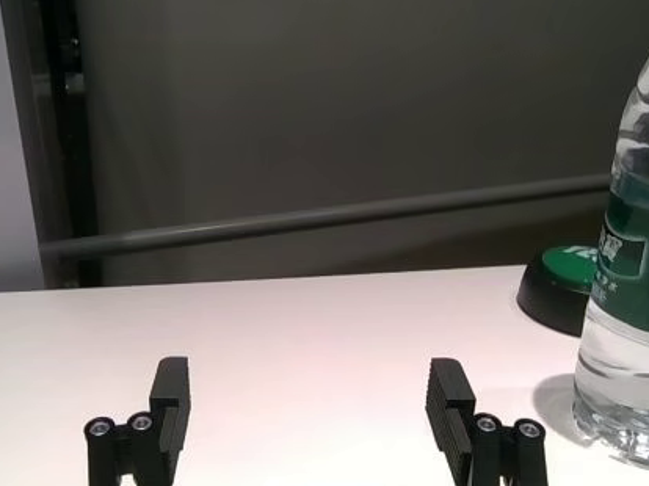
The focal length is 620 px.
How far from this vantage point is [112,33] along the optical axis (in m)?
0.779

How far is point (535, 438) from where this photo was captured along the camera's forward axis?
14.6 cm

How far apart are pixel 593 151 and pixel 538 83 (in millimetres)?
174

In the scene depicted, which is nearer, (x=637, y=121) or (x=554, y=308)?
(x=637, y=121)

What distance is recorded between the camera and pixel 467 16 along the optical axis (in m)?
0.919

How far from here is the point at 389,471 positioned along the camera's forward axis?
29.2 cm

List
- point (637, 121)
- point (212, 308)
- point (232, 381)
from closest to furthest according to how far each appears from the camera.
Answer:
point (637, 121) → point (232, 381) → point (212, 308)

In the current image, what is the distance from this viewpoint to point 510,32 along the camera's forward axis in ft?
3.116

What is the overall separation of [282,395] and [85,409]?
107mm

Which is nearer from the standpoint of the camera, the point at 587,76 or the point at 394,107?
the point at 394,107

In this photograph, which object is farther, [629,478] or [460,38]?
[460,38]

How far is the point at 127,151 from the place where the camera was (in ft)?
2.767

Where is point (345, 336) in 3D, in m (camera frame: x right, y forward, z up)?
(0.013, 0.405, -0.060)

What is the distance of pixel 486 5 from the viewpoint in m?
0.921

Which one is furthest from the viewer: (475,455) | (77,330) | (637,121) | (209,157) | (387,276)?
(209,157)

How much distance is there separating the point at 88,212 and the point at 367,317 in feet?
1.945

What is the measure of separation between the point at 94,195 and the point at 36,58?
264mm

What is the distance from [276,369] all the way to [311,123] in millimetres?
595

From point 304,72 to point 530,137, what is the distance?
406 mm

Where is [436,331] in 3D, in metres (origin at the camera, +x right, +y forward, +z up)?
(0.072, 0.411, -0.057)

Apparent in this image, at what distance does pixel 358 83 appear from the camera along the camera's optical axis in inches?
35.71

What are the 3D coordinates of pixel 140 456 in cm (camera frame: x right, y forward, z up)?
(-4.3, 14.3, -5.0)

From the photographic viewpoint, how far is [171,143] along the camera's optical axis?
0.856 m
